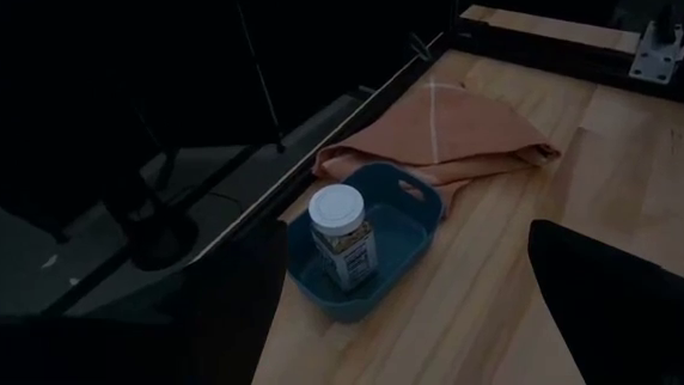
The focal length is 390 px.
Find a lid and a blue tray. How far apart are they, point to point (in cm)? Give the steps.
Lid: at (335, 209), depth ≈ 31.0 cm
Blue tray: at (402, 215), depth ≈ 42.9 cm
Difference across the image ≈ 6.4 cm
Depth difference = 42.9 − 31.0 = 11.9 cm
Total distance = √(difference across the image² + depth difference²) = √(6.4² + 11.9²) = 13.5 cm
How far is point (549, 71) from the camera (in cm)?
62.3
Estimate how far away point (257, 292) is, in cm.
8.4
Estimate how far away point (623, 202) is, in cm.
42.6
